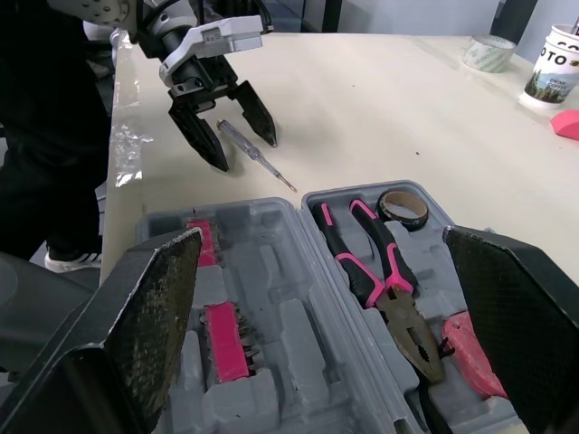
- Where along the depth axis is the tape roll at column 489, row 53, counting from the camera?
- around 610 millimeters
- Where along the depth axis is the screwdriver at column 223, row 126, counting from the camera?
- around 400 millimeters
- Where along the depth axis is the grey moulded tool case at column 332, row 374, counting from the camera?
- around 203 millimeters
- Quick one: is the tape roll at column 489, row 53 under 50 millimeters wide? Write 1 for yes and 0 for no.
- 0
